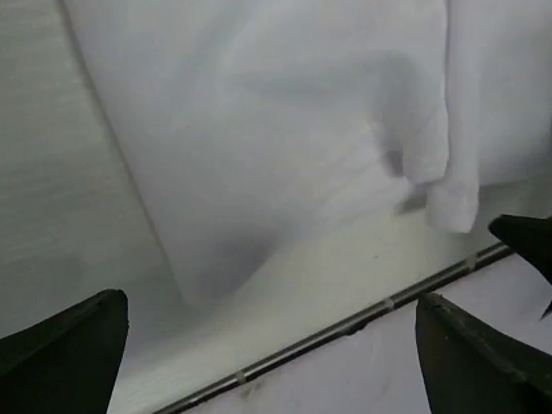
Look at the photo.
The metal rail at x=310, y=339 is how far from the camera?
Roughly 26.8 centimeters
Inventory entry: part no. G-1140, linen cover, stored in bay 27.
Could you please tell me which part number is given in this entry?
G-1140
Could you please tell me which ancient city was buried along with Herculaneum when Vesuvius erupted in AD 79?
Pompeii was buried in that eruption.
The metal rail at x=310, y=339 to the spot at pixel x=58, y=53, how far?
Roughly 18.5 centimeters
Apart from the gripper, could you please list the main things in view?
A white cloth and a metal rail
Which is more close to camera, the spot at pixel x=527, y=0 or the spot at pixel x=79, y=216?
The spot at pixel x=79, y=216
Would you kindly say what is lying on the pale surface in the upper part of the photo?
A white cloth
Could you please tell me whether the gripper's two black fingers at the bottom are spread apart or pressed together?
The two fingers are spread apart.
Tell me the distance between the camera and the spot at pixel x=192, y=325.
Roughly 21.7 centimeters
